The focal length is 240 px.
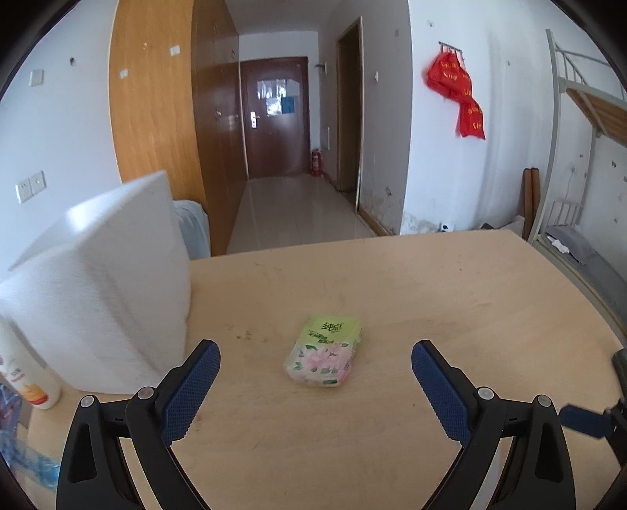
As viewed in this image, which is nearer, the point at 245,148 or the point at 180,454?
the point at 180,454

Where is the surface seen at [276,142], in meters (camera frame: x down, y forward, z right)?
(-2.035, 3.336, -0.598)

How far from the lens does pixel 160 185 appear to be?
200 millimetres

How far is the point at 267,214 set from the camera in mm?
2398

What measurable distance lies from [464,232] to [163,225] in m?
0.507

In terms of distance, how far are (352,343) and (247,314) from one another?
0.123m

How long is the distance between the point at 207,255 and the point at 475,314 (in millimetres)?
1412

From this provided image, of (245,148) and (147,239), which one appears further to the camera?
(245,148)

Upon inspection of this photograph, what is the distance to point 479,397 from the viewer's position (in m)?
0.060

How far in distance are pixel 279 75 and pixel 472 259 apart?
3.853 m

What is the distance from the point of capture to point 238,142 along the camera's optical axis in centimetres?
269.6

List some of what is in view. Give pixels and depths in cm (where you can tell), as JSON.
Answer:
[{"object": "white-and-orange bottle", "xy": [24, 369]}, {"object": "big white foam box", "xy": [98, 283]}, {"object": "wooden table", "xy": [451, 298], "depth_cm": 27.2}, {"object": "small green-and-pink tissue pack", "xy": [322, 352], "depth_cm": 20.6}]

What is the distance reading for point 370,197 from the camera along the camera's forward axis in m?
2.018

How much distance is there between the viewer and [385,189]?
67.18 inches

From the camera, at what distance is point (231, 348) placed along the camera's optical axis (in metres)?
0.225

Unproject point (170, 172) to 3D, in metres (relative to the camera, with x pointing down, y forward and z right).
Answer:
(-0.610, 1.178, -0.872)

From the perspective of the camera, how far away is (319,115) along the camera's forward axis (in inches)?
125.34

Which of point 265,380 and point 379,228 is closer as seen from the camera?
point 265,380
